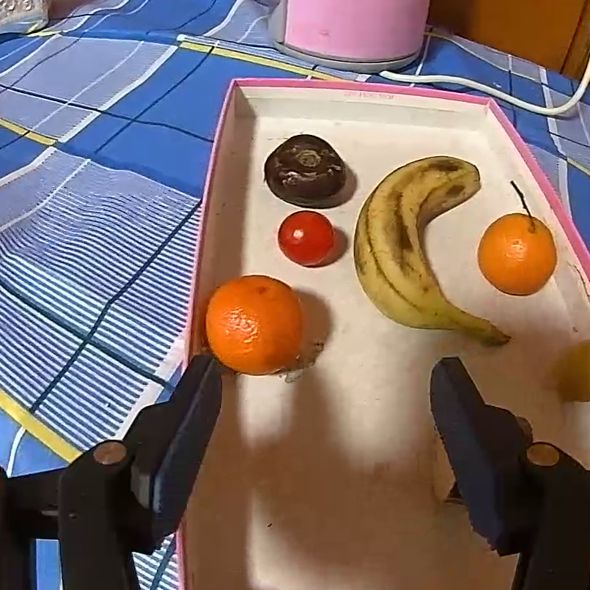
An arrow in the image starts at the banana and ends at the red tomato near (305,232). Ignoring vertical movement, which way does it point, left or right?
left
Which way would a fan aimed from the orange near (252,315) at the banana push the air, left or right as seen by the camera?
right
